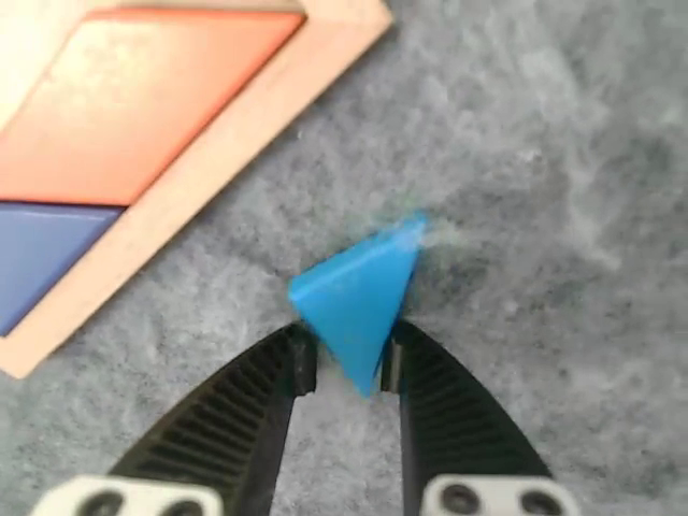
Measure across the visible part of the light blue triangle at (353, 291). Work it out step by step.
True span: about 2.4 cm
Endpoints: (300, 274), (399, 306)
Span in pixels = sqrt((399 - 300)^2 + (306 - 274)^2) = 104 px
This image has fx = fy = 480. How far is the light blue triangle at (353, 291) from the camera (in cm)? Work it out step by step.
Distance = focal length * true span / span in pixels = 480 * 2.4 / 104 = 11.1 cm
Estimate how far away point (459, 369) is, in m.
0.10
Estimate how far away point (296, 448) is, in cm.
14.2
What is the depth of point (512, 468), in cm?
8.2
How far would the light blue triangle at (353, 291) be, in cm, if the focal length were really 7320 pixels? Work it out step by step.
Distance = focal length * true span / span in pixels = 7320 * 2.4 / 104 = 168.9 cm
